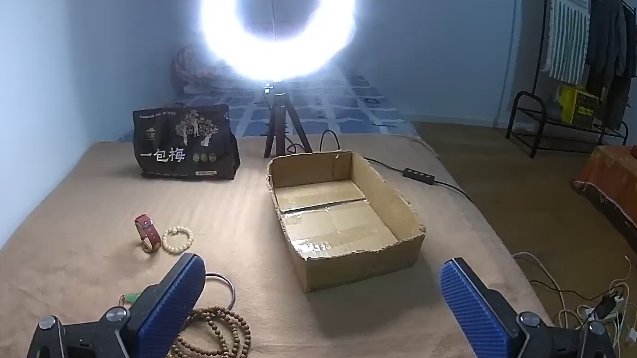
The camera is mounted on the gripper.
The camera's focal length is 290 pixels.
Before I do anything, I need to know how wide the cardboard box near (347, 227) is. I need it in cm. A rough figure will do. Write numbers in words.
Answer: Nineteen centimetres
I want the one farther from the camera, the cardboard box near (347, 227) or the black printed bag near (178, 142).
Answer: The black printed bag
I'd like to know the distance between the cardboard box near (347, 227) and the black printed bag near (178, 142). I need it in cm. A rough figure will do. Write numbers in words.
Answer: Thirty-nine centimetres
